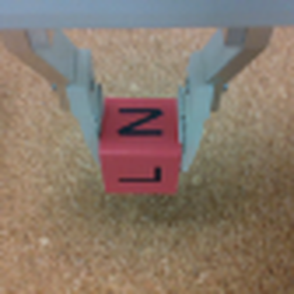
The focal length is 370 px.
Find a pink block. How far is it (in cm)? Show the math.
Location: (141, 148)
Opposite edges: (99, 145), (180, 145)
Apparent size = 180 - 99 = 81 px
True size ≈ 3.5 cm
Distance = focal length · true size / apparent size = 370 · 3.5 / 81 = 16.0 cm
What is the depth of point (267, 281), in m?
0.196
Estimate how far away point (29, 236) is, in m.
0.228
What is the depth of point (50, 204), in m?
0.239
